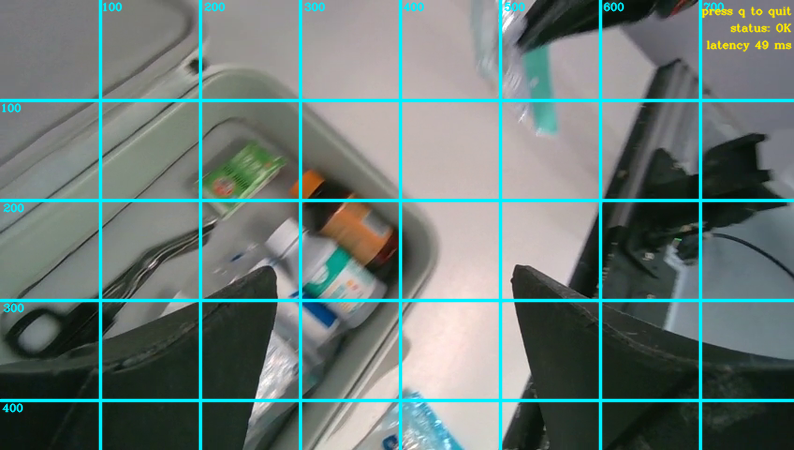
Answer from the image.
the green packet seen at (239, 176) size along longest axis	64 millimeters
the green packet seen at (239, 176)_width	34 millimeters
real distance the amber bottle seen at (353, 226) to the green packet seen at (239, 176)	101 millimeters
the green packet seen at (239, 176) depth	326 millimeters
